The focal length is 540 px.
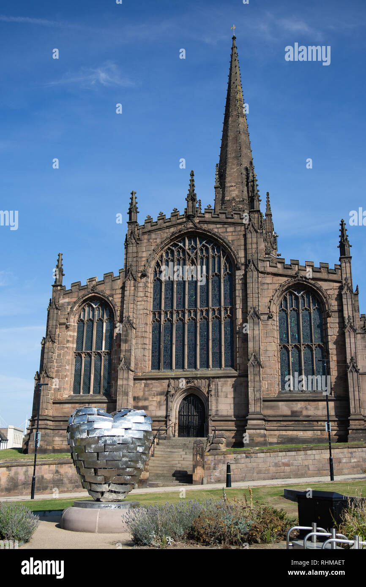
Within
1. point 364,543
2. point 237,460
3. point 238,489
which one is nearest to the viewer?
point 364,543

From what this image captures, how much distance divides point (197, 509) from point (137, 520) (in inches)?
63.8

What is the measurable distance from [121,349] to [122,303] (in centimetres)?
324

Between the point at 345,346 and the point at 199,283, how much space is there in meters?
10.3

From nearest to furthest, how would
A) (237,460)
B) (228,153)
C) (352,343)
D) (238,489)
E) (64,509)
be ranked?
(64,509) < (238,489) < (237,460) < (352,343) < (228,153)

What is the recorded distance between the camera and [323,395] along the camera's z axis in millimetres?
31219

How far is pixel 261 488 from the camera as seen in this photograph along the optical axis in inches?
814

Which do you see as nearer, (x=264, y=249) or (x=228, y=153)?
(x=264, y=249)

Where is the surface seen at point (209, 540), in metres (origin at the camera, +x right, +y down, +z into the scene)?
(0.56, 5.21, 11.32)

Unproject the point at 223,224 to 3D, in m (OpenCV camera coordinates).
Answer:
(2.71, -4.56, 35.69)

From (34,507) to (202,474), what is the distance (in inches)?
356

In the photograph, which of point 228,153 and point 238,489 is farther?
point 228,153

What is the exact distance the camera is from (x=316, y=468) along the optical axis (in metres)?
25.8

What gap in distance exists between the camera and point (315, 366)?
32031mm

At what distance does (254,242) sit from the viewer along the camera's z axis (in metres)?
34.2

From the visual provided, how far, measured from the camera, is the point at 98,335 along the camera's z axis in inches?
1442

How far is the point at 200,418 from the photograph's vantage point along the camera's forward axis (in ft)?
109

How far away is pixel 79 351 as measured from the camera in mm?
36656

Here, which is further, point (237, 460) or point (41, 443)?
point (41, 443)

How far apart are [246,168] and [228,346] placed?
13749 mm

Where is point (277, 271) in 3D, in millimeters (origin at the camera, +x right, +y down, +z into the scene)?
(5872, -1386, 33562)

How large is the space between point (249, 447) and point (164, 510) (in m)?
18.4

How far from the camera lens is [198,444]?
2583 centimetres
